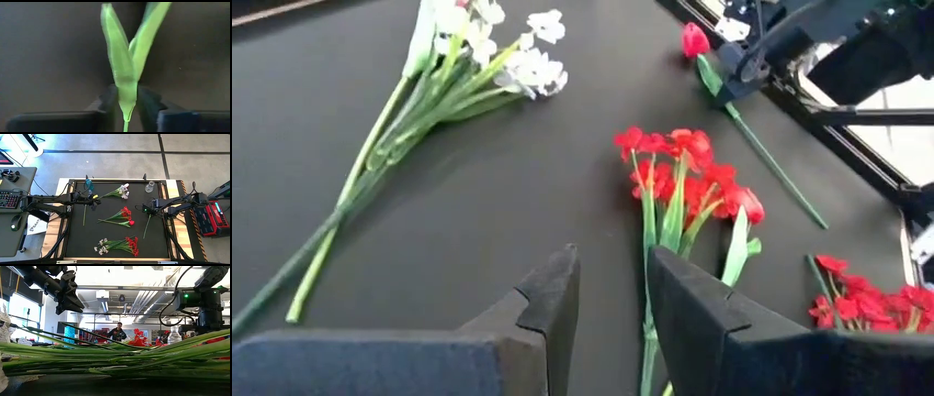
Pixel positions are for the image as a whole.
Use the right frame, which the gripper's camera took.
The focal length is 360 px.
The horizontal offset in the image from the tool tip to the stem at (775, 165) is 0.243 metres right.
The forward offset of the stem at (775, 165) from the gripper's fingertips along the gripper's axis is 0.365 metres.
